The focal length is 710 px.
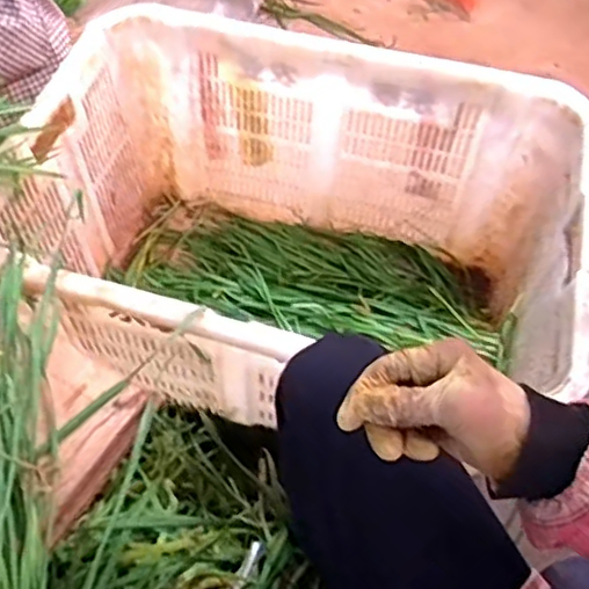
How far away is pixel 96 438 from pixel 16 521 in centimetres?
8.4

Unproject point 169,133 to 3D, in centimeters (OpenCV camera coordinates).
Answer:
(-19.8, -25.5, 110.2)

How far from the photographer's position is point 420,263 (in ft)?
3.695

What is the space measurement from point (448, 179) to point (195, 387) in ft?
1.552

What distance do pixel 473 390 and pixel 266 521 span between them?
1.217 feet

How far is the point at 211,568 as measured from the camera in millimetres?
642

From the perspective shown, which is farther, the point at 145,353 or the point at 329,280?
the point at 329,280

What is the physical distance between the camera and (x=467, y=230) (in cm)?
108.1

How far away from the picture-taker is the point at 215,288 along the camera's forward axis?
100.0 centimetres

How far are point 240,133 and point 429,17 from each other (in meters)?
0.648

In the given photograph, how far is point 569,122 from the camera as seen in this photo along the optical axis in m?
0.873

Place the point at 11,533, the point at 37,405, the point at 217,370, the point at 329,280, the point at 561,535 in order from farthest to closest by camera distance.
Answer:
the point at 329,280, the point at 217,370, the point at 37,405, the point at 11,533, the point at 561,535

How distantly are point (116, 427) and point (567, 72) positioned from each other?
1207mm

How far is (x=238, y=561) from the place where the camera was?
2.191 ft

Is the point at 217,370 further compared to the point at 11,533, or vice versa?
the point at 217,370

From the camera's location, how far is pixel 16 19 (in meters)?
0.943

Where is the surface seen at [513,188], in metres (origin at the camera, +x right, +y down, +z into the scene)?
(0.297, -0.147, 0.985)

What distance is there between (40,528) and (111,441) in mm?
85

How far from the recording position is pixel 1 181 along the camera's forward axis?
76.8 cm

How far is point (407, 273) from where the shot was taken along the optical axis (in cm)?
111.4

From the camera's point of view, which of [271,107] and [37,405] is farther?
[271,107]

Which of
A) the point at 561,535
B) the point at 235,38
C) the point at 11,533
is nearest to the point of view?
the point at 561,535

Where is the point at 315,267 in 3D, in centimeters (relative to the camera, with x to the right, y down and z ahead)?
(3.1, -4.3, 109.4)
